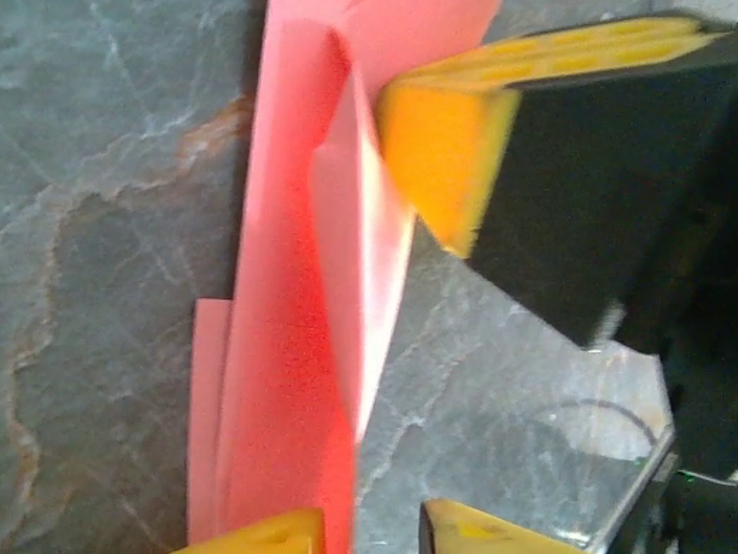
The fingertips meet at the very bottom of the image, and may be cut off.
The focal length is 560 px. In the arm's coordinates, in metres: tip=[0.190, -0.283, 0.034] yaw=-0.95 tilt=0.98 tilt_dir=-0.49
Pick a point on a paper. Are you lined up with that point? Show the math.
Paper: pixel (321, 260)
Going straight down, the gripper lands at: (277, 500)
Gap right in the picture ≈ 0.012 m
Gap up in the picture ≈ 0.046 m
Picture right, in the arm's axes = (cos(yaw), sin(yaw)) = (cos(-0.95), sin(-0.95)) = (0.582, -0.813)
Picture up, in the arm's axes = (-sin(yaw), cos(yaw)) = (0.813, 0.582)
Move = gap right × picture right + gap up × picture up = 0.012 × (0.582, -0.813) + 0.046 × (0.813, 0.582) = (0.044, 0.017) m
Target = tip + move = (0.190, -0.283) + (0.044, 0.017) = (0.234, -0.266) m
Distance to move = √(0.044² + 0.017²) = 0.047 m
Lined up (within 0.02 m)? 0.047 ≥ 0.02, so no
